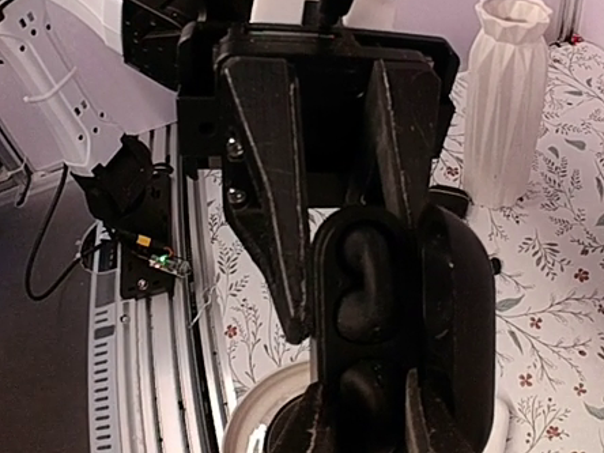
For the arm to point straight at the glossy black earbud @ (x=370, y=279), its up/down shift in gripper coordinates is 1.0 inches up.
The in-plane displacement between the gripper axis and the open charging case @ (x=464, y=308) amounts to 0.7 inches to the right and 0.9 inches up.
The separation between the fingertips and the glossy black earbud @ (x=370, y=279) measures 1.1 inches.
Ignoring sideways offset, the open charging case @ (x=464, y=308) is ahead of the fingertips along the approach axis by 0.2 inches.
